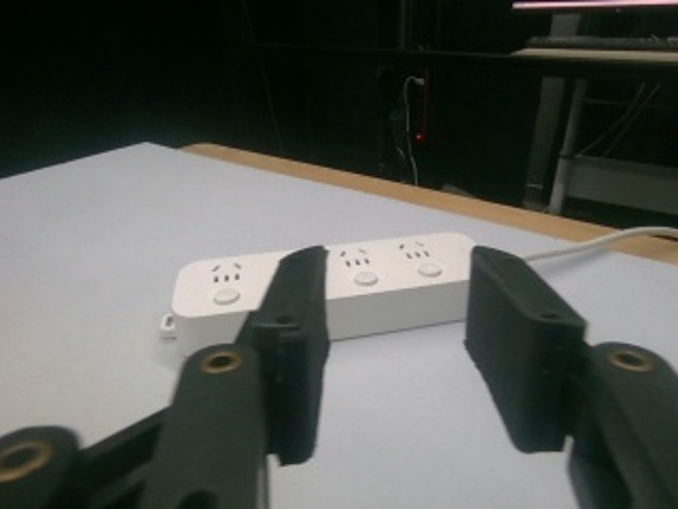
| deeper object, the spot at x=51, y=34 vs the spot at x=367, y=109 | the spot at x=367, y=109 |
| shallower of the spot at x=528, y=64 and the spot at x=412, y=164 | the spot at x=528, y=64 |
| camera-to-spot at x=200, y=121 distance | 1.63 m |
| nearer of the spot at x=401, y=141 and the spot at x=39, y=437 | the spot at x=39, y=437 |
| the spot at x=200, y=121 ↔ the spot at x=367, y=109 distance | 0.61 m |
